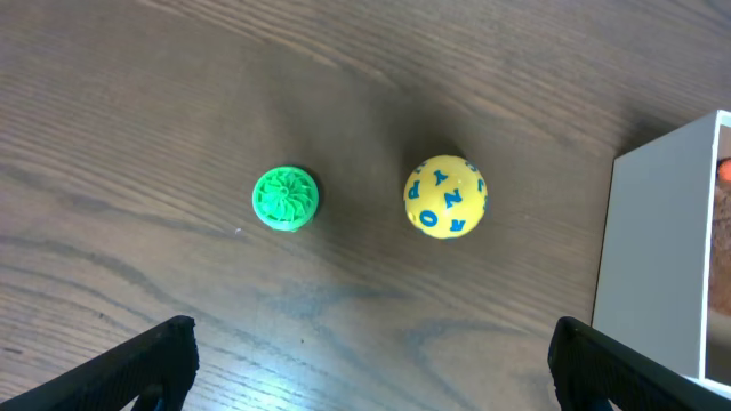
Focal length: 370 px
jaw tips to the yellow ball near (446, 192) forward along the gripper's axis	6.8 inches.
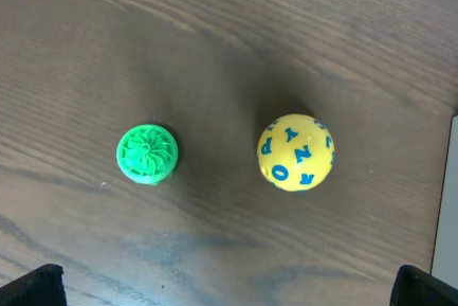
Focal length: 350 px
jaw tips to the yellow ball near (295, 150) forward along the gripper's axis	6.7 inches.
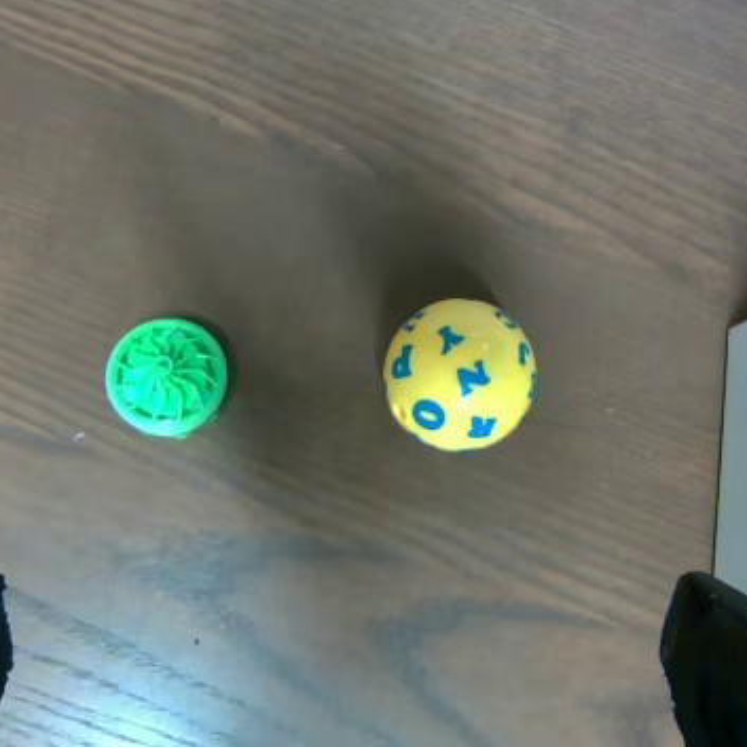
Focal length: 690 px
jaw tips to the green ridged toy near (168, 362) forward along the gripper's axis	7.7 inches.
